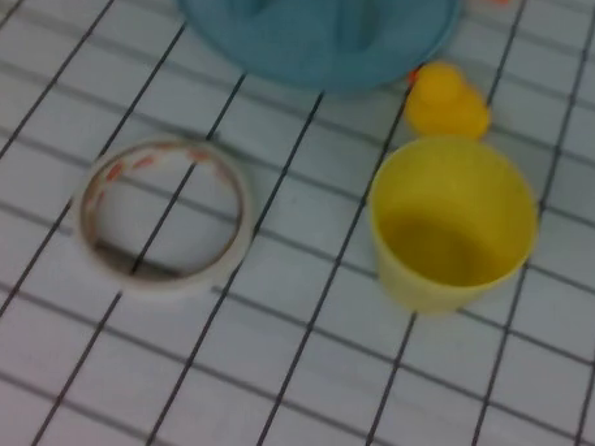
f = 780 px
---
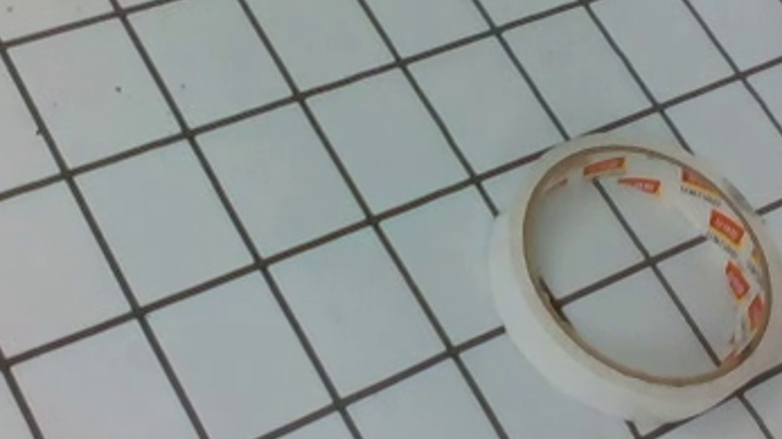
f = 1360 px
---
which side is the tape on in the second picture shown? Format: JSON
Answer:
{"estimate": "right"}
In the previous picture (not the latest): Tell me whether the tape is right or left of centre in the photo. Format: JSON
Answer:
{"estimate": "left"}
